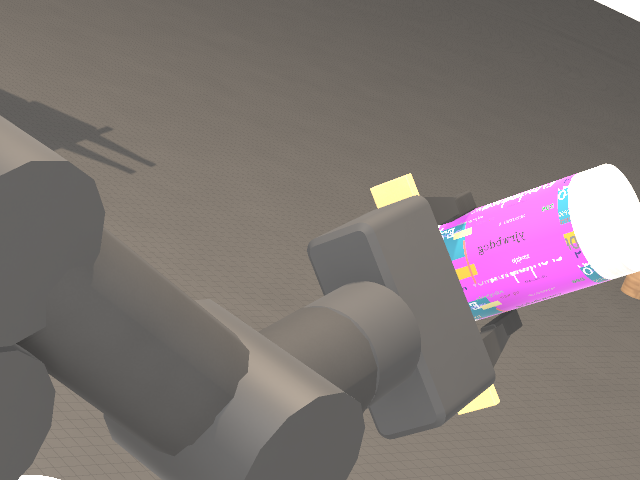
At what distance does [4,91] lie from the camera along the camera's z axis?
154.2cm

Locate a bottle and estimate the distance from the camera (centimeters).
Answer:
[546,241], 75.5 centimeters

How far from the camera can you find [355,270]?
68.8 centimetres

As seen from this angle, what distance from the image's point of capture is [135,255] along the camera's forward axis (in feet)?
1.79

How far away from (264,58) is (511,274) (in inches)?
54.82

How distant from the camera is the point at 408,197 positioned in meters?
0.73

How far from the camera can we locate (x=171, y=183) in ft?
4.76

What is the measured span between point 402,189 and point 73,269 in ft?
0.84

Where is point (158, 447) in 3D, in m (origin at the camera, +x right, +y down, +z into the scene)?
(-0.059, 0.076, 0.568)

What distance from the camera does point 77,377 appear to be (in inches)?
21.11

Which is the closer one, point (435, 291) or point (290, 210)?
point (435, 291)

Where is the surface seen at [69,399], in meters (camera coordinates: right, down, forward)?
(-0.156, 0.100, 0.965)

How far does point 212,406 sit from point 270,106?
1.34 meters

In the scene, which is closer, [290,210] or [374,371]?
[374,371]

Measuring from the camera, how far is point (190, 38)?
6.819 ft

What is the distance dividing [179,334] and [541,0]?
3576mm

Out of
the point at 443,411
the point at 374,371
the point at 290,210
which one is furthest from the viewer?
the point at 290,210

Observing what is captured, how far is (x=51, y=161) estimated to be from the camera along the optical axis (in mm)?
483
